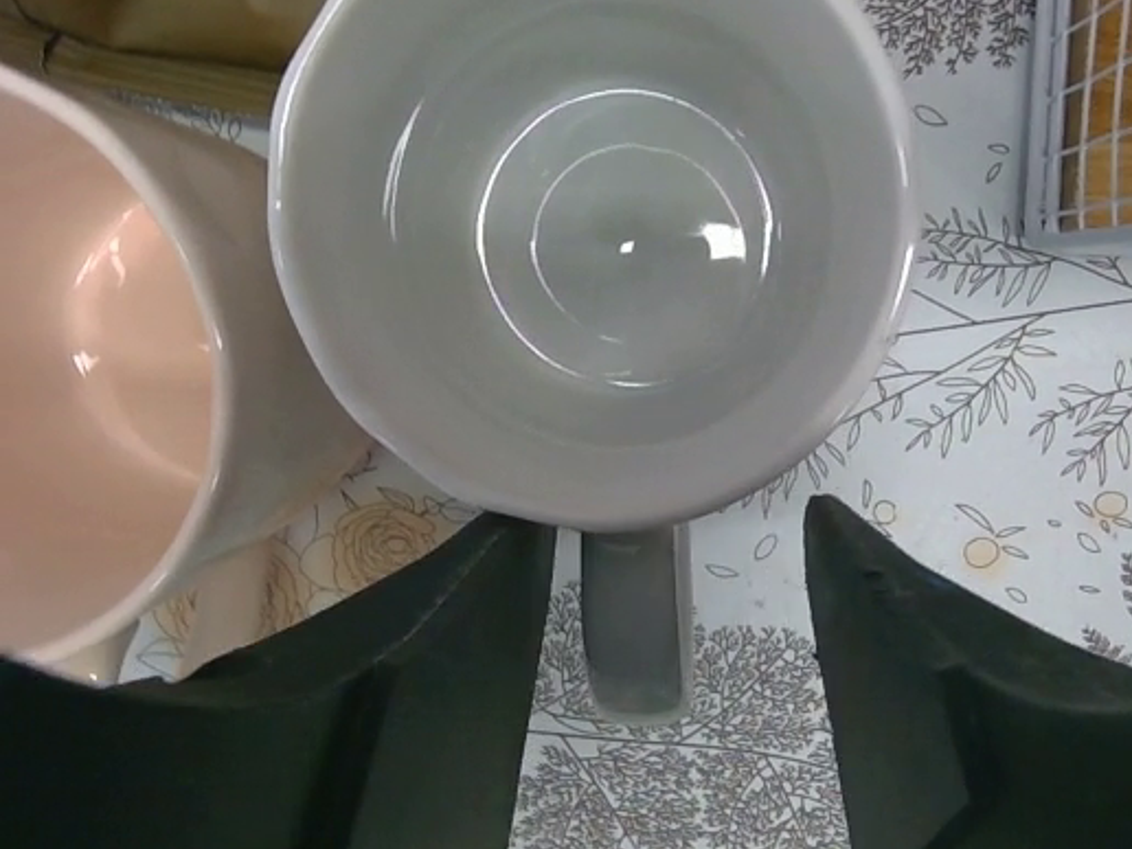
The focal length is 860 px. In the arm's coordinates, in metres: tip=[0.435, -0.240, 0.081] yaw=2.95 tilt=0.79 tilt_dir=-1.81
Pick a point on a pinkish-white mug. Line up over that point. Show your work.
Pinkish-white mug: at (172, 422)
Where the gripper would land: (676, 511)
Offset right in the picture ≈ -0.119 m
Offset up in the picture ≈ 0.009 m
Picture right, in the arm's axes = (cos(yaw), sin(yaw)) = (cos(2.95), sin(2.95)) = (-0.982, 0.190)
Picture up, in the arm's axes = (-sin(yaw), cos(yaw)) = (-0.190, -0.982)
Move = offset right × picture right + offset up × picture up = -0.119 × (-0.982, 0.190) + 0.009 × (-0.190, -0.982) = (0.115, -0.031) m
Target = tip + move = (0.435, -0.240) + (0.115, -0.031) = (0.550, -0.271) m
Distance to move = √(0.115² + (-0.031)²) = 0.119 m
Lined up before the move (within 0.02 m)? 0.119 ≥ 0.02, so no
